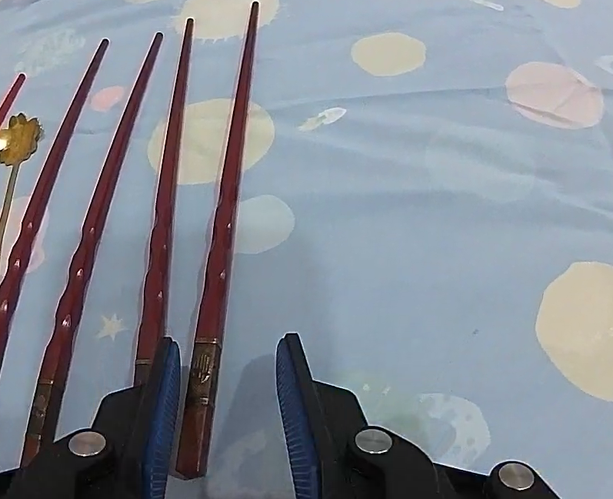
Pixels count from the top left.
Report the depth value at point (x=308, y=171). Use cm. Seen from the camera, point (x=308, y=171) lies at a depth of 17.2 centimeters.
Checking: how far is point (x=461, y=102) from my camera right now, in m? Relative to the camera, point (x=461, y=102) sits at a depth of 0.184 meters.
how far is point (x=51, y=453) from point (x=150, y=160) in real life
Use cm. The estimated distance from point (x=51, y=453) to point (x=150, y=160) is 14.0 centimeters.
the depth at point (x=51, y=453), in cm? The depth of point (x=51, y=453) is 6.8 centimeters.
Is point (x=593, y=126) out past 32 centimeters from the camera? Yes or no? no
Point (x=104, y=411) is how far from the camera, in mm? Relative to the camera, point (x=104, y=411) sits at a depth of 85 millimeters.
